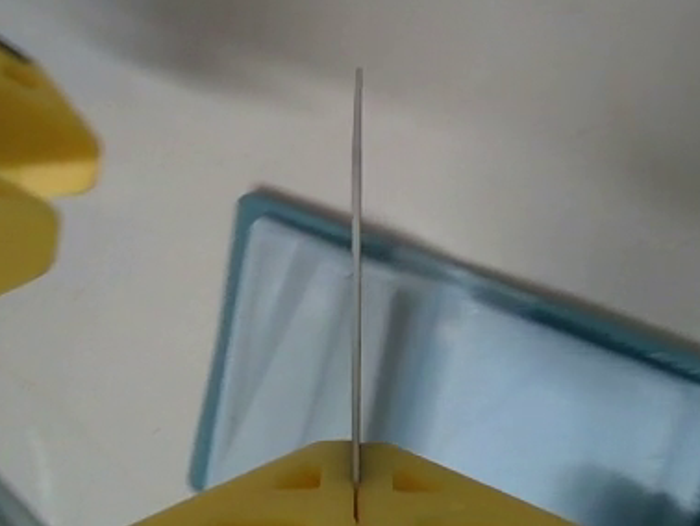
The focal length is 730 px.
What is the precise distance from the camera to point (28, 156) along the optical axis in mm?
182

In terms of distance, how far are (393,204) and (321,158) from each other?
28 millimetres

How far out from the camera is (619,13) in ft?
0.524

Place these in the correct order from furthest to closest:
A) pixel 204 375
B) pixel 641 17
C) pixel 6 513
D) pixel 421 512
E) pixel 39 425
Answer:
pixel 6 513, pixel 39 425, pixel 204 375, pixel 641 17, pixel 421 512

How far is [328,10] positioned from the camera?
0.678 feet

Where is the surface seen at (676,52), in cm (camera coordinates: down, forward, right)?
(-4.5, 15.4, 7.0)

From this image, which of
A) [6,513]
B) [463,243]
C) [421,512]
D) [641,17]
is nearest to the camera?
[421,512]

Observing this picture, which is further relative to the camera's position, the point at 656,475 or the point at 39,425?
the point at 39,425

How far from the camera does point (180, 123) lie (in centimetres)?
24.7

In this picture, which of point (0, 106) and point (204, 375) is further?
point (204, 375)

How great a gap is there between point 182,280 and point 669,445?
163mm

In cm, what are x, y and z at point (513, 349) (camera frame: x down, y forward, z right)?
(2.1, 17.7, 3.9)

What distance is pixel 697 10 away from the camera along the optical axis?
0.150 meters

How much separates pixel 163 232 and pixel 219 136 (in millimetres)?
43

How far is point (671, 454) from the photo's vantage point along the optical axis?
0.513ft

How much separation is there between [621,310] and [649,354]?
0.012 meters

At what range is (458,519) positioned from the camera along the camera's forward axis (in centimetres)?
7.2

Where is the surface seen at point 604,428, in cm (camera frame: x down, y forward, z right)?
(3.7, 16.5, 5.7)

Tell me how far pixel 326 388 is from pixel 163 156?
101 millimetres

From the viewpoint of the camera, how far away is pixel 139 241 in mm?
265

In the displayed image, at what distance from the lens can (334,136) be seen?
8.25 inches

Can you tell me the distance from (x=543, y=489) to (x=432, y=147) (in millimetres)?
89

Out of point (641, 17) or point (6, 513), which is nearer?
point (641, 17)
